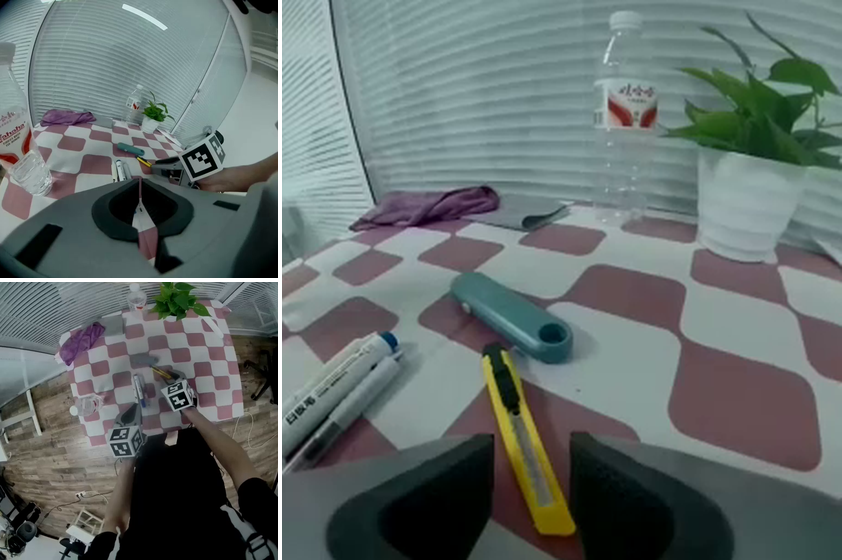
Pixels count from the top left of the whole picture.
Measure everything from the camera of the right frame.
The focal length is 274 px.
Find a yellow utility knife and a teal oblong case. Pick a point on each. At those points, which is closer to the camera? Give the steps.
Yellow utility knife: pixel (524, 458), depth ≈ 10.8 cm
Teal oblong case: pixel (511, 315), depth ≈ 16.8 cm
Comparison: 10.8 < 16.8
Answer: yellow utility knife
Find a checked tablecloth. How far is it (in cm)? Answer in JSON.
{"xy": [758, 403], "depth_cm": 11.6}
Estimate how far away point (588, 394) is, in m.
0.136
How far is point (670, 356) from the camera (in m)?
0.151
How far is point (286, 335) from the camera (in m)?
0.191
